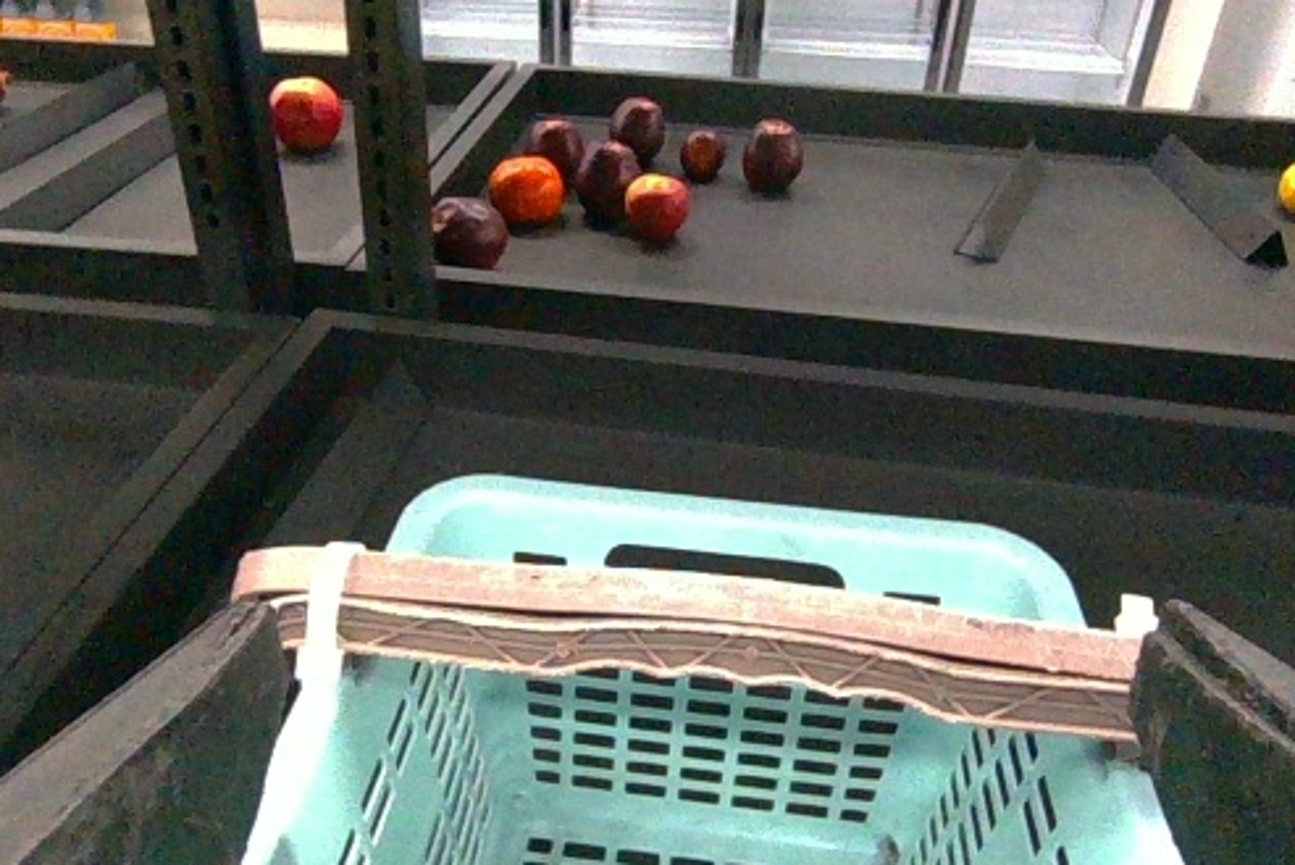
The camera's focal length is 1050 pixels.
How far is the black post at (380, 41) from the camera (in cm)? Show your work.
True size ≈ 5.1 cm
Endpoints: (350, 43), (420, 39)
Apparent size = √((420 − 350)² + (43 − 39)²) = 70 px
Distance from the camera = focal length × true size ÷ apparent size = 1050 × 5.1 ÷ 70 = 76.5 cm
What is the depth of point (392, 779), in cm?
39.6
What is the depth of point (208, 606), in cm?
67.3
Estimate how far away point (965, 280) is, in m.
1.16
